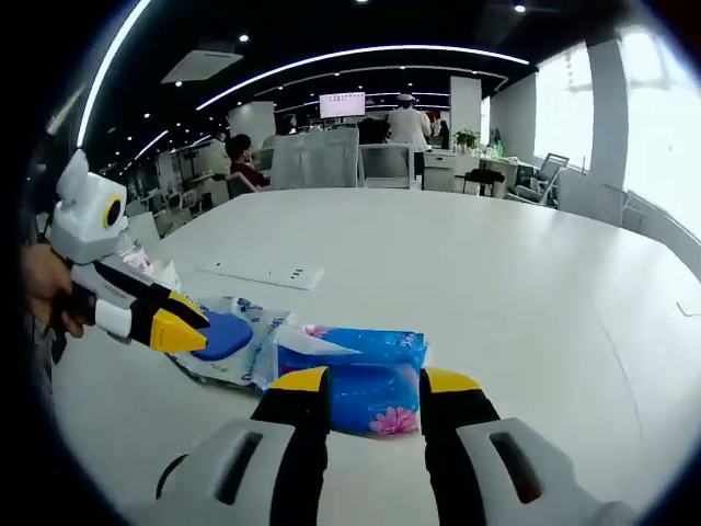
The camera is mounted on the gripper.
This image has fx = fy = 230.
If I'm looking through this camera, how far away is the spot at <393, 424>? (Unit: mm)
Estimated at 159 millimetres.
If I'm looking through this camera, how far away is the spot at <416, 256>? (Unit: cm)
Around 40.8 centimetres.
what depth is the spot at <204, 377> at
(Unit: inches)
Roughly 7.5 inches from the viewpoint.
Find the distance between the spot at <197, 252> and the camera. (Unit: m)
Close to 0.477 metres.
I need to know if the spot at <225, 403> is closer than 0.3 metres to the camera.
yes
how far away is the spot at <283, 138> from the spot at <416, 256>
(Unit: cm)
Estimated: 108.3 centimetres.
